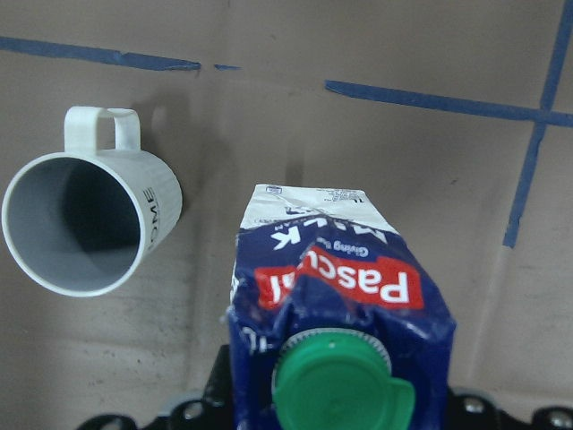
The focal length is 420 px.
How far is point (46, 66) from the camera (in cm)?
30.3
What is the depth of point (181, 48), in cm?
30.0
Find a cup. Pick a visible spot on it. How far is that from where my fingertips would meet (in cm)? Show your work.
Where the fingertips would meet: pixel (318, 365), depth ≈ 16.0 cm
Cup: pixel (88, 210), depth ≈ 31.0 cm
Ahead = object depth - fingertip depth = 31.0 - 16.0 = 15.0 cm
Right of the fingertips ≈ -16.1 cm
Down from the fingertips ≈ -6.1 cm
Straight-line distance = √(ahead² + right² + down²) = √(15.0² + (-16.1)² + (-6.1)²) = 22.8 cm
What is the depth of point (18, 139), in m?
0.32
